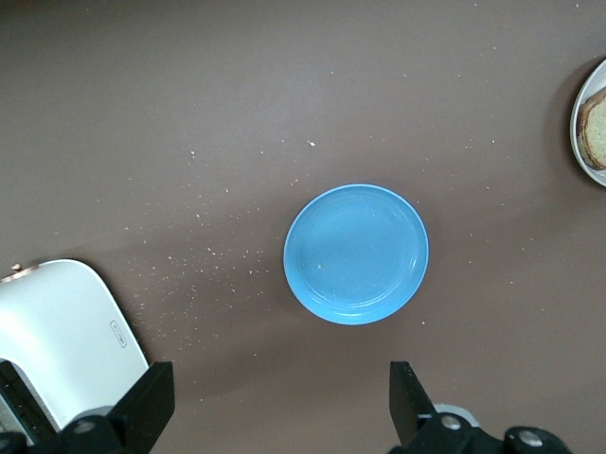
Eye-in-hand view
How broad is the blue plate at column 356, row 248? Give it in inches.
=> 7.8
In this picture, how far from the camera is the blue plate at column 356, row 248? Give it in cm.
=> 51.1
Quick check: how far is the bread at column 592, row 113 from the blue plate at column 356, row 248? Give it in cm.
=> 36.5
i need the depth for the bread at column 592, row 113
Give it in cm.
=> 49.0
